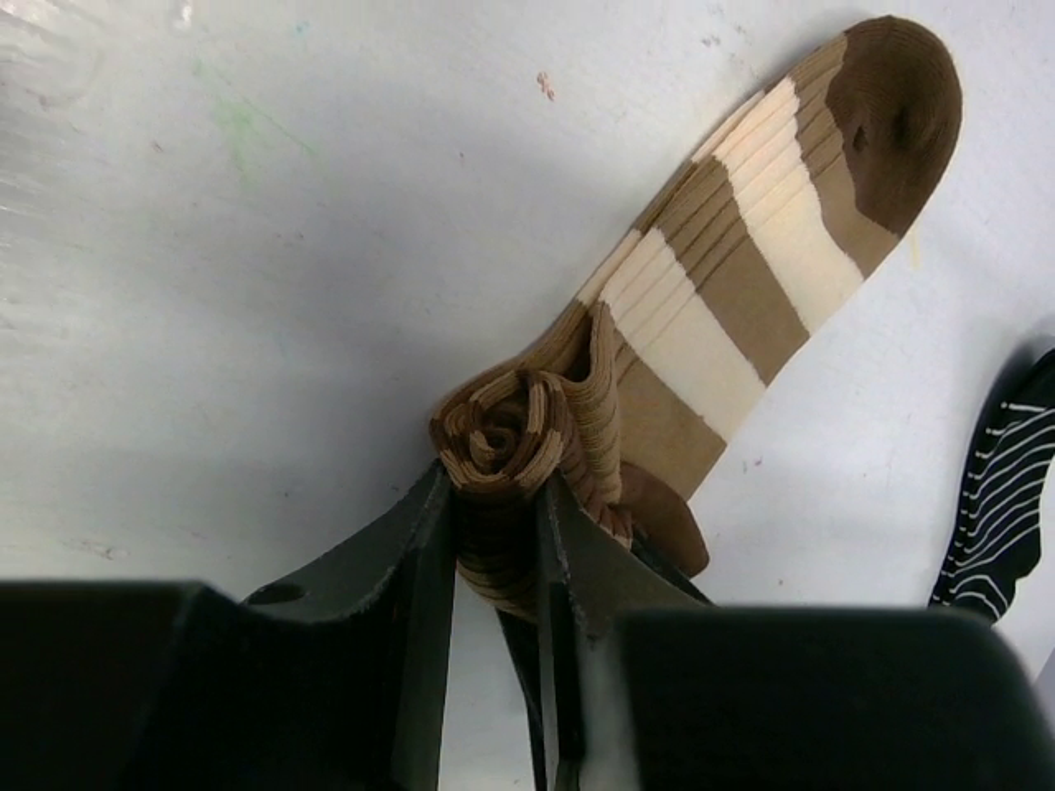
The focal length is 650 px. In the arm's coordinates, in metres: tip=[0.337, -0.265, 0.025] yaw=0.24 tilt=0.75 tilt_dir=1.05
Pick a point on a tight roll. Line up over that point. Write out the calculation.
Tight roll: pixel (503, 432)
Where the gripper would land: (499, 476)
Gap right in the picture ≈ 0.001 m
Gap up in the picture ≈ 0.011 m
Picture right, in the arm's axes = (cos(yaw), sin(yaw)) = (cos(0.24), sin(0.24)) = (0.971, 0.238)
Picture up, in the arm's axes = (-sin(yaw), cos(yaw)) = (-0.238, 0.971)
Move = gap right · picture right + gap up · picture up = 0.001 · (0.971, 0.238) + 0.011 · (-0.238, 0.971) = (-0.002, 0.011) m
Goal = tip + move = (0.337, -0.265) + (-0.002, 0.011) = (0.335, -0.254) m
Distance to move = √((-0.002)² + 0.011²) = 0.011 m
Lined up before the move (within 0.02 m)? 0.011 < 0.02, so yes
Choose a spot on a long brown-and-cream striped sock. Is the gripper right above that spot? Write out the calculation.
Long brown-and-cream striped sock: pixel (726, 280)
Where the gripper would land: (499, 476)
Gap right in the picture ≈ 0.077 m
Gap up in the picture ≈ 0.038 m
Picture right, in the arm's axes = (cos(yaw), sin(yaw)) = (cos(0.24), sin(0.24)) = (0.971, 0.238)
Picture up, in the arm's axes = (-sin(yaw), cos(yaw)) = (-0.238, 0.971)
Move = gap right · picture right + gap up · picture up = 0.077 · (0.971, 0.238) + 0.038 · (-0.238, 0.971) = (0.066, 0.055) m
Goal = tip + move = (0.337, -0.265) + (0.066, 0.055) = (0.403, -0.210) m
Distance to move = √(0.066² + 0.055²) = 0.086 m
Lined up (within 0.02 m)? 0.086 ≥ 0.02, so no
